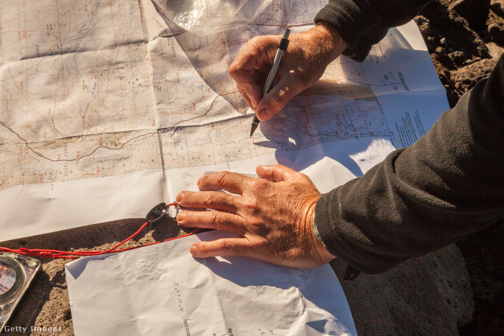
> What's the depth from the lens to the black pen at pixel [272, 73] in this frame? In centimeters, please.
It's 40.3 cm away.
